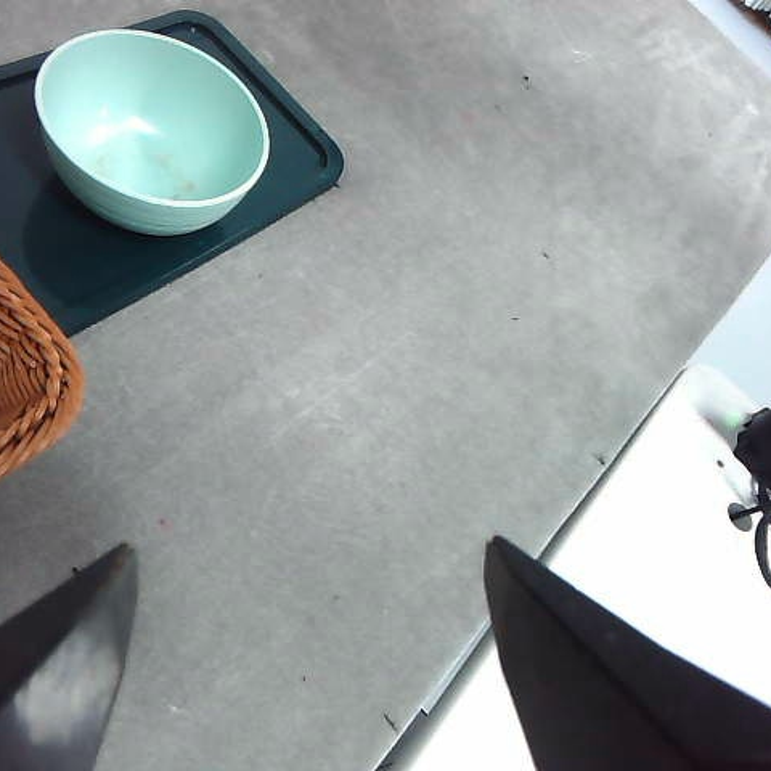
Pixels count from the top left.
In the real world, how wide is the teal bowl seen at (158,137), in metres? 0.122 metres wide.
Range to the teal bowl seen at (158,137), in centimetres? Close to 44.6 centimetres.
